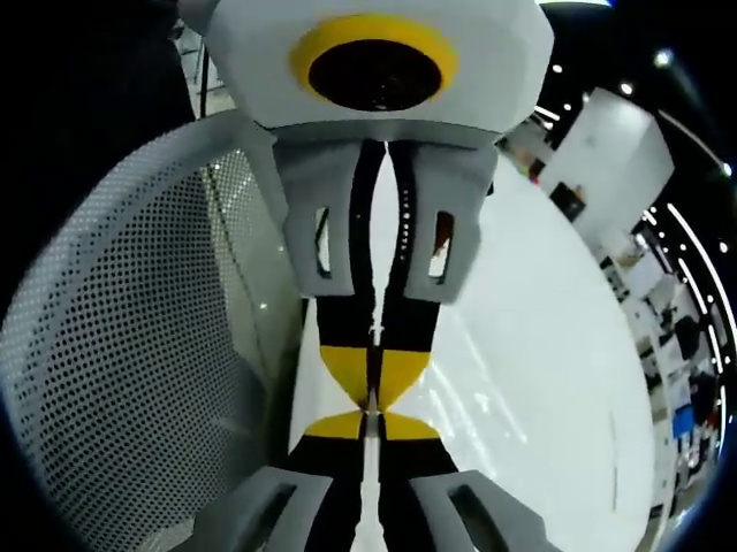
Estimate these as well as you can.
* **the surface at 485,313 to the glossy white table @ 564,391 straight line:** 7.5 inches.
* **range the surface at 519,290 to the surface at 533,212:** 23.1 inches.
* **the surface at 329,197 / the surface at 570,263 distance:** 31.8 inches.
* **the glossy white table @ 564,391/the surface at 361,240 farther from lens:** The glossy white table @ 564,391.
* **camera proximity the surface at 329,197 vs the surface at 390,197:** The surface at 329,197.
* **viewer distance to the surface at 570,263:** 22.4 inches.
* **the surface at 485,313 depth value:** 11.4 inches.
